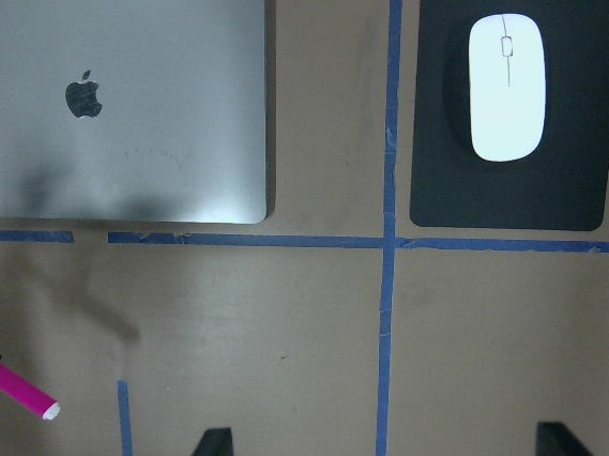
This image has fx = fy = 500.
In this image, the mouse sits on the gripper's right.
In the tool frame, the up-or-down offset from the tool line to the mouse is 154 mm up.
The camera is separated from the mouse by 387 mm.
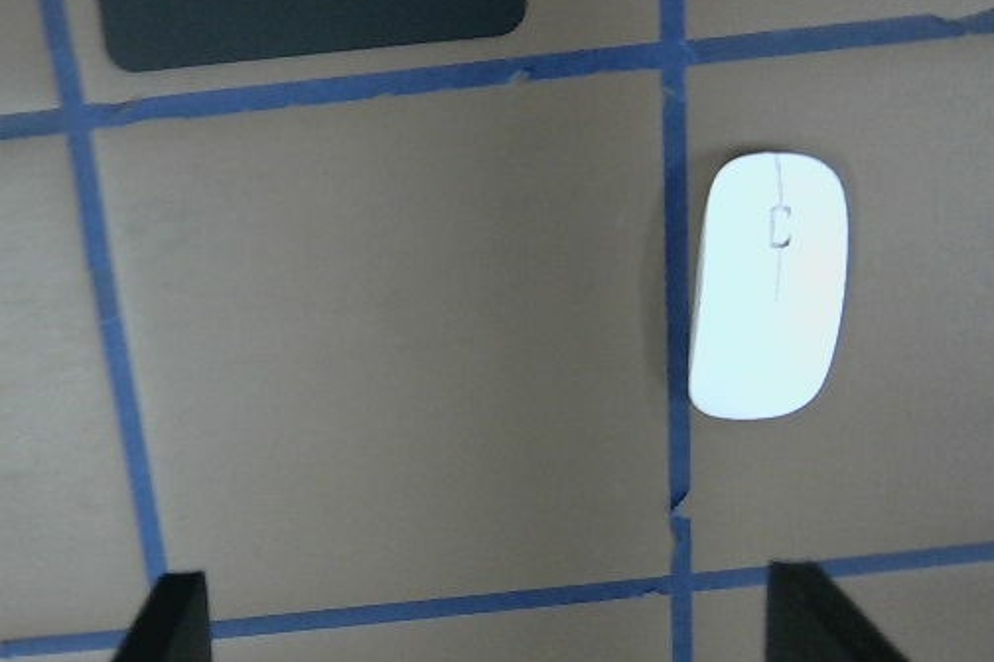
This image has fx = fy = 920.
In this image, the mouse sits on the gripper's right.
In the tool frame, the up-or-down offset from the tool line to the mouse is 25 mm up.
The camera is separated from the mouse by 369 mm.
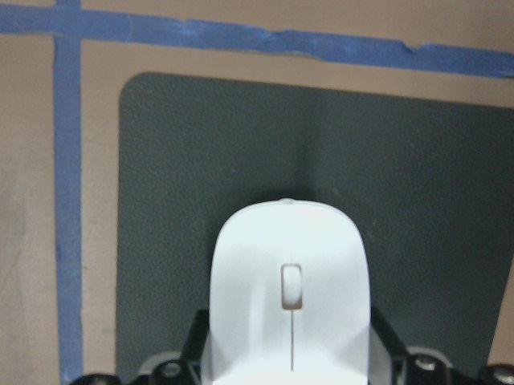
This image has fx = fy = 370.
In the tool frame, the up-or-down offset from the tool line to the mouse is 23 mm up.
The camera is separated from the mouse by 133 mm.
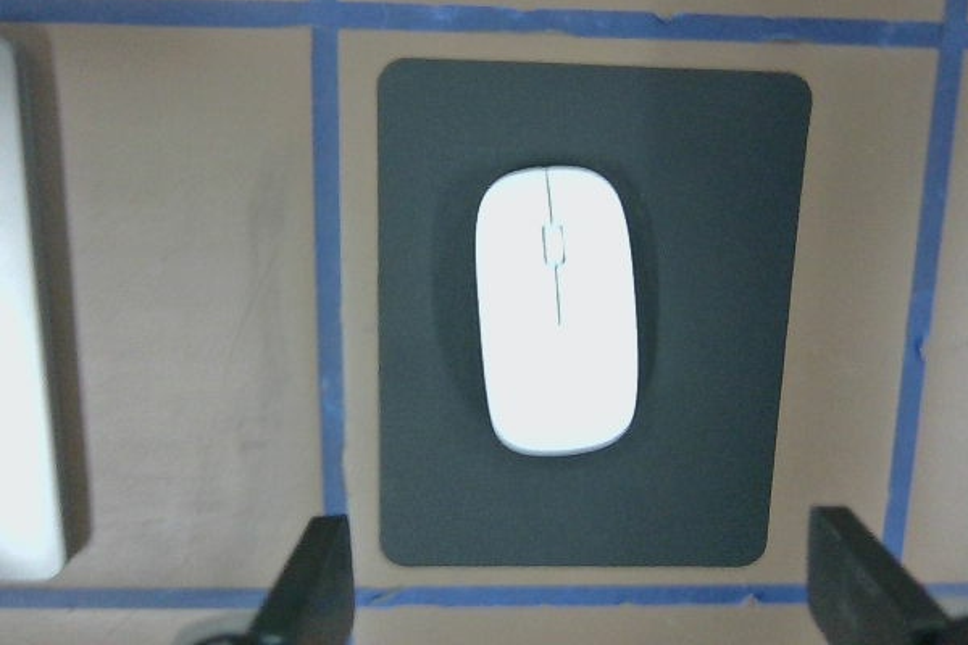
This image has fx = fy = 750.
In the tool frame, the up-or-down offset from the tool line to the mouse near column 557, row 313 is 25 mm up.
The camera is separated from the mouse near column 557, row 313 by 273 mm.
